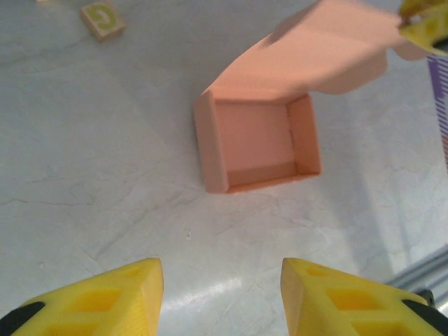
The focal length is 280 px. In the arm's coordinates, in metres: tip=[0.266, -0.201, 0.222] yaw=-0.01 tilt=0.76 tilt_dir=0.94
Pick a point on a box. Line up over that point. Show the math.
Box: pixel (263, 144)
Spot straight below the gripper: (120, 231)
Error right in the picture ~ 0.169 m
Error up in the picture ~ 0.104 m
Picture right, in the arm's axes = (cos(yaw), sin(yaw)) = (cos(-0.01), sin(-0.01)) = (1.000, -0.010)
Picture up, in the arm's axes = (-sin(yaw), cos(yaw)) = (0.010, 1.000)
Move = error right * picture right + error up * picture up = 0.169 * (1.000, -0.010) + 0.104 * (0.010, 1.000) = (0.170, 0.102) m
Target = tip + move = (0.266, -0.201) + (0.170, 0.102) = (0.436, -0.099) m
Length of the move = sqrt(0.170**2 + 0.102**2) = 0.198 m
Already lined up (within 0.02 m)? 0.198 >= 0.02, so no
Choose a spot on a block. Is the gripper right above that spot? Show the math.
Block: pixel (102, 19)
Spot straight below the gripper: (120, 231)
Error right in the picture ~ -0.029 m
Error up in the picture ~ 0.204 m
Picture right, in the arm's axes = (cos(yaw), sin(yaw)) = (cos(-0.01), sin(-0.01)) = (1.000, -0.010)
Picture up, in the arm's axes = (-sin(yaw), cos(yaw)) = (0.010, 1.000)
Move = error right * picture right + error up * picture up = -0.029 * (1.000, -0.010) + 0.204 * (0.010, 1.000) = (-0.027, 0.204) m
Target = tip + move = (0.266, -0.201) + (-0.027, 0.204) = (0.239, 0.003) m
Length of the move = sqrt((-0.027)**2 + 0.204**2) = 0.206 m
Lined up (within 0.02 m)? 0.206 >= 0.02, so no
